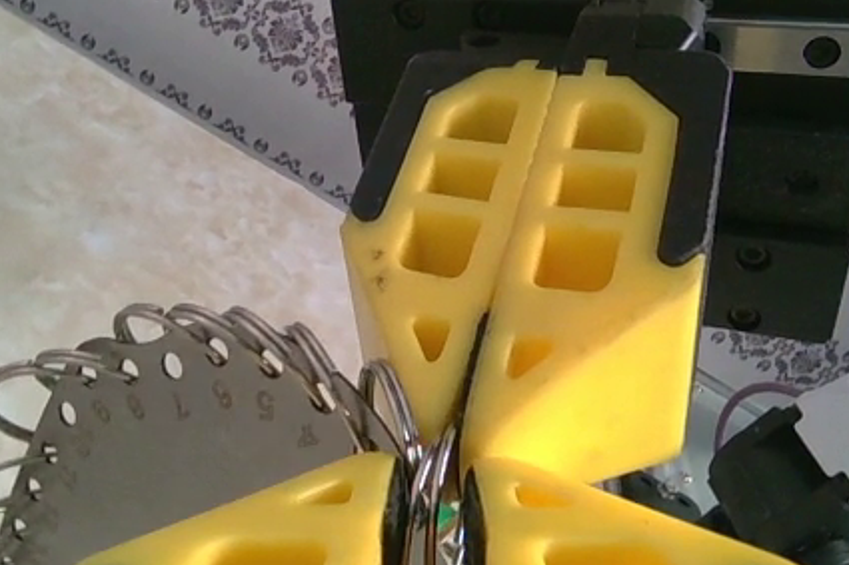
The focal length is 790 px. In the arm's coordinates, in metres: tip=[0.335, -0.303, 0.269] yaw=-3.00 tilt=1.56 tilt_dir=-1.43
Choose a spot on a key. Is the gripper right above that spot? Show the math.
Key: at (422, 538)
Where the gripper would land: (436, 492)
Offset right in the picture ≈ 0.000 m
Offset up in the picture ≈ -0.004 m
Picture right, in the arm's axes = (cos(yaw), sin(yaw)) = (cos(-3.00), sin(-3.00)) = (-0.990, -0.141)
Picture up, in the arm's axes = (-sin(yaw), cos(yaw)) = (0.141, -0.990)
Move = offset right · picture right + offset up · picture up = 0.000 · (-0.990, -0.141) + (-0.004) · (0.141, -0.990) = (-0.001, 0.004) m
New position = tip + move = (0.335, -0.303) + (-0.001, 0.004) = (0.334, -0.299) m
Distance to move = √((-0.001)² + 0.004²) = 0.004 m
Lined up (within 0.02 m)? 0.004 < 0.02, so yes
